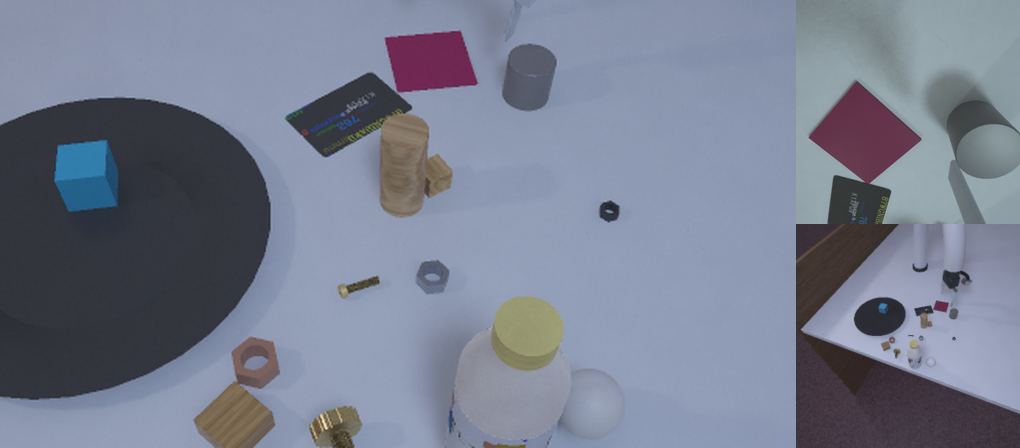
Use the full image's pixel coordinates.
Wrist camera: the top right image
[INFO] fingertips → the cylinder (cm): 6.3
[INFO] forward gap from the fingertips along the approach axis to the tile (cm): 5.4
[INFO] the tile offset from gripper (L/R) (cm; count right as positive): -1.0
